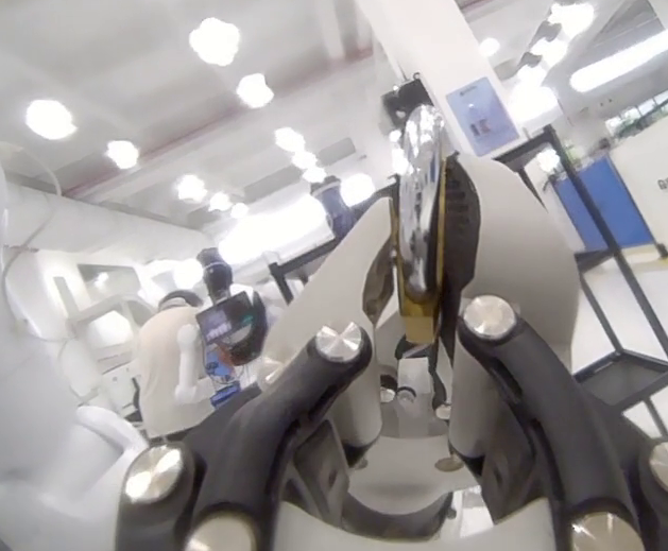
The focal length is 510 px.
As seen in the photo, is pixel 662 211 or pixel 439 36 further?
pixel 439 36

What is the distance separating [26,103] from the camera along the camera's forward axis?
18.356ft

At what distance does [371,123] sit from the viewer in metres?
7.407

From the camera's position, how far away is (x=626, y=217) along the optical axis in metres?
3.842

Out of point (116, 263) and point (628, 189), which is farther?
point (116, 263)

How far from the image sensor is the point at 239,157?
7846mm

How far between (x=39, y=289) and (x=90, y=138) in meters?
2.112

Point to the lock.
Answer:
(410, 296)

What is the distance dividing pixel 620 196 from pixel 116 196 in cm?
669.7

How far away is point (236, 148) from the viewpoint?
25.134 feet

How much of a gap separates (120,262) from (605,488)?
8.665m

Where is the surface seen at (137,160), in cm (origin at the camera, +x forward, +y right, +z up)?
(726.1, -261.0, 156.1)

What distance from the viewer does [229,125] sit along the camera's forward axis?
7212mm

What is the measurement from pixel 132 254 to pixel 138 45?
3423 mm

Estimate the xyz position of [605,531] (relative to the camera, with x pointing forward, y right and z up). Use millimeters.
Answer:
(66, 36, -35)

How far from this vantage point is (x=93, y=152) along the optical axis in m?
6.839

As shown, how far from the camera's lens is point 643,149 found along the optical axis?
319.5cm
